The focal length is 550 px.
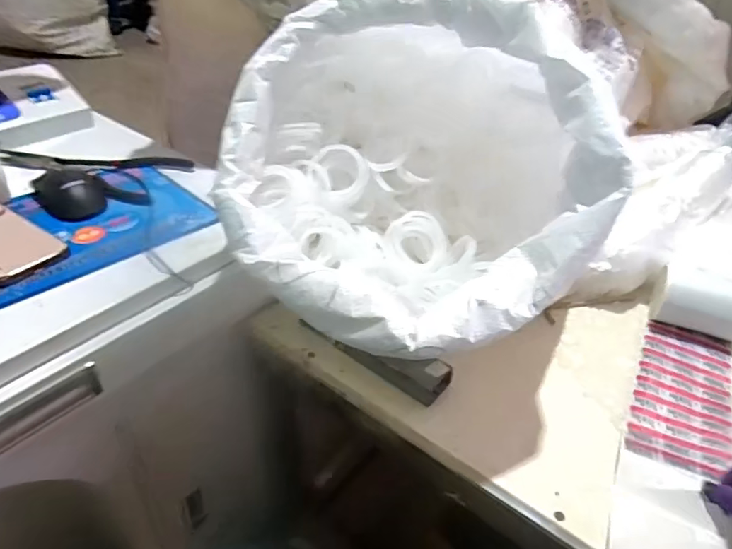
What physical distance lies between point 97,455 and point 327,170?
412 millimetres

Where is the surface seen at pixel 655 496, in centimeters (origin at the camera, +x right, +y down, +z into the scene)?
(27.6, 21.1, 50.5)

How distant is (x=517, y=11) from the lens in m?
0.500

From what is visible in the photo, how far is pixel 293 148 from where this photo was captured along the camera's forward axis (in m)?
0.604

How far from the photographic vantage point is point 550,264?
446mm

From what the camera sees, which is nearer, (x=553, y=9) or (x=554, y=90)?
(x=554, y=90)

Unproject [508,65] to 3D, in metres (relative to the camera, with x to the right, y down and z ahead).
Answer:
(0.169, -0.247, 0.634)

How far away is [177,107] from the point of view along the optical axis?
1265 mm

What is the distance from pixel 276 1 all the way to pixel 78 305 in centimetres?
43.3

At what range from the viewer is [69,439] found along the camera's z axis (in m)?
0.597

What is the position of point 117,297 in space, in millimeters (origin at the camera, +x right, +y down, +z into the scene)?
(-243, 23, 558)

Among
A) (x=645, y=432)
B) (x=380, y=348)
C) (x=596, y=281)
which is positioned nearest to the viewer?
(x=380, y=348)

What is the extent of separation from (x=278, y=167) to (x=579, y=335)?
0.425 meters

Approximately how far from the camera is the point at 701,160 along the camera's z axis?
2.708 feet

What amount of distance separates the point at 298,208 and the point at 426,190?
148 millimetres

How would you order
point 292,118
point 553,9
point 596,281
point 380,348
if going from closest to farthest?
point 380,348
point 292,118
point 596,281
point 553,9

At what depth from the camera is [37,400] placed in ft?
1.693

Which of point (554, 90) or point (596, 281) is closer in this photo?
point (554, 90)

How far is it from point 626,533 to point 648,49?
747mm

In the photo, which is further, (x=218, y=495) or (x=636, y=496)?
(x=218, y=495)

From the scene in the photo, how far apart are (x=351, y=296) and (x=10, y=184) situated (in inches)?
19.93

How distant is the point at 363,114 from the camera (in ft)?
2.126

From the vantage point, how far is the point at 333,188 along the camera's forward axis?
1.970ft
